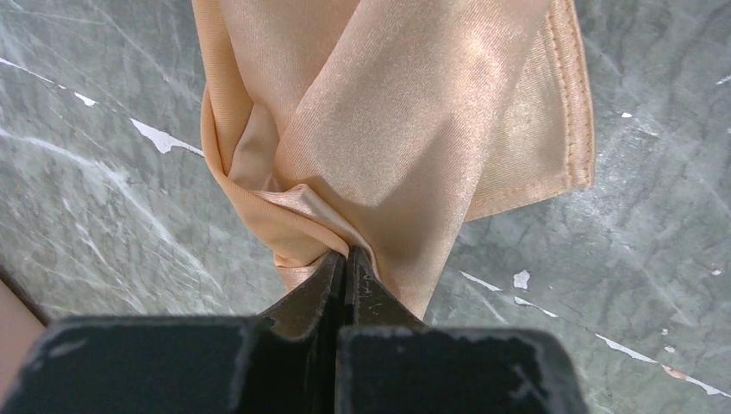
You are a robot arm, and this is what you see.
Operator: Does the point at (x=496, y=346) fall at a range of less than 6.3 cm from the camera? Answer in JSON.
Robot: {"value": true}
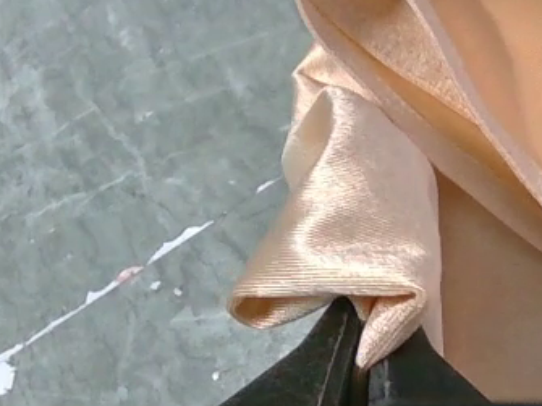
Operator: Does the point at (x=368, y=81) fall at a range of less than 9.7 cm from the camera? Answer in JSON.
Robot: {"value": false}
